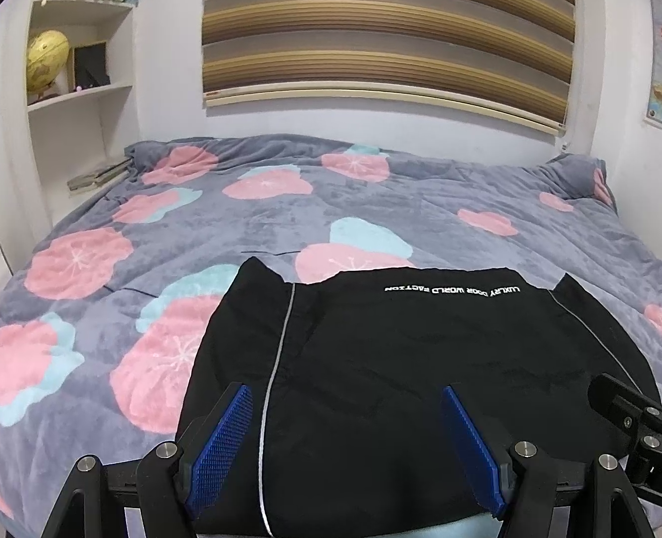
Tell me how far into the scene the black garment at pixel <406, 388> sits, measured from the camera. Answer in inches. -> 8.6 in
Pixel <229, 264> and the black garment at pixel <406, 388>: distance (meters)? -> 0.379 m
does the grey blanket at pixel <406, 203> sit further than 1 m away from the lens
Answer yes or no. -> No
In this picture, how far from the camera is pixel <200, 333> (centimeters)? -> 37.3 cm
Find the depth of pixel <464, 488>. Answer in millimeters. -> 161 mm
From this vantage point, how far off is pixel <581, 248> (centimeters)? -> 61.1 cm
